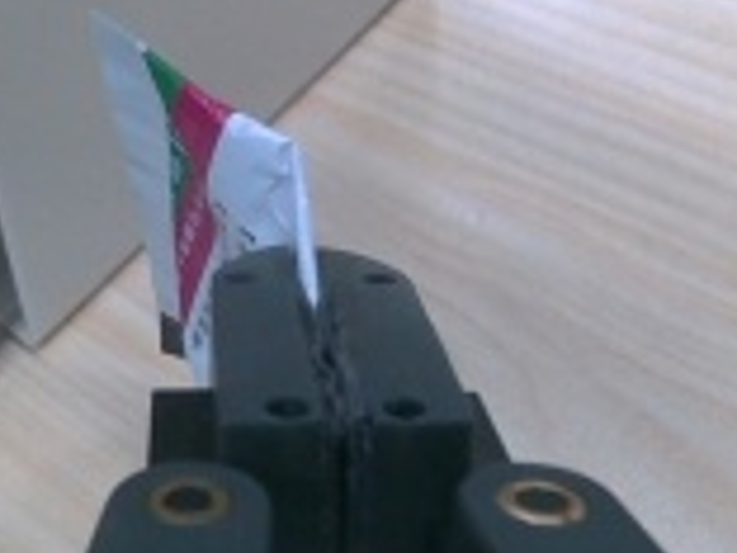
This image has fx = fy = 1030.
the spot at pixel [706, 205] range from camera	18.8 centimeters
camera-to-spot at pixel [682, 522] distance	15.6 centimeters
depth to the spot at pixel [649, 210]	18.9 centimeters
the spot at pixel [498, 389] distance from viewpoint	17.1 centimeters
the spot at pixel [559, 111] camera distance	20.5 centimeters
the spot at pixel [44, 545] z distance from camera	16.1 centimeters
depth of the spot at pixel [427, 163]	20.1 centimeters
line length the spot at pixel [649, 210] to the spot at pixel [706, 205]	0.9 centimeters
